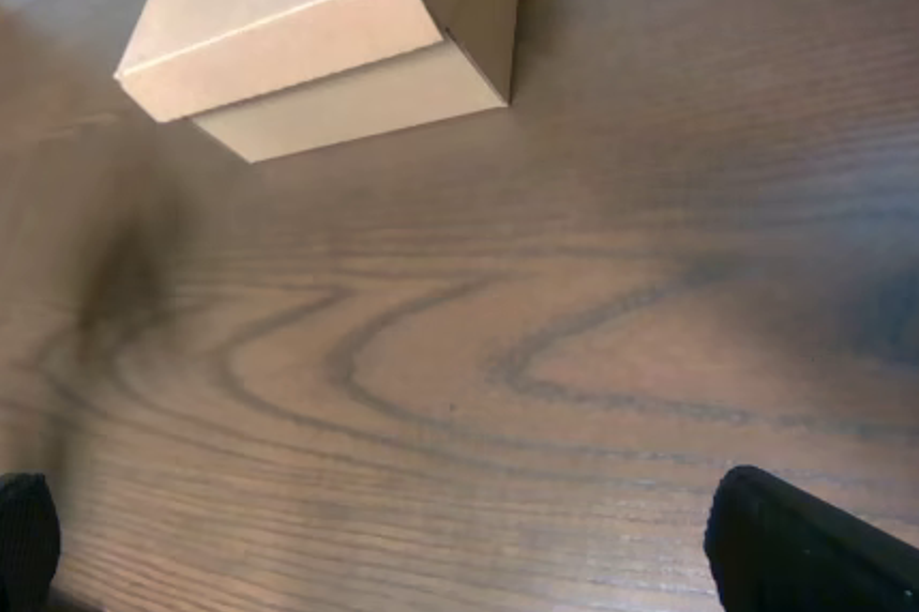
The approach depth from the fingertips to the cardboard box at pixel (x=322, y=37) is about 268 millimeters.
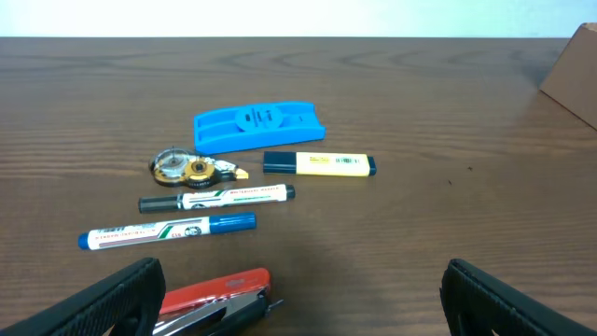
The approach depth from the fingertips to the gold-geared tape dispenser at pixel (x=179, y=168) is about 199 millimeters.
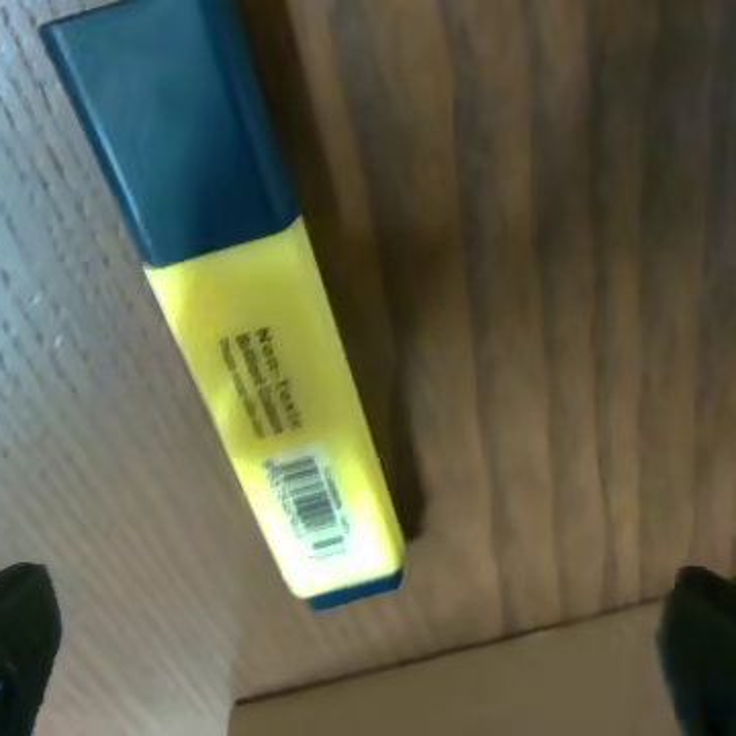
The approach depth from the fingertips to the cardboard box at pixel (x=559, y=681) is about 40 millimeters.
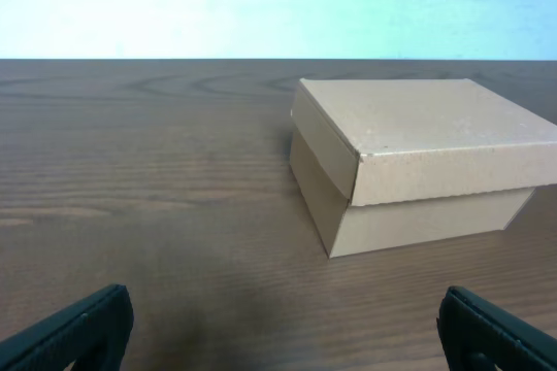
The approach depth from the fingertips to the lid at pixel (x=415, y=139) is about 156 millimeters.
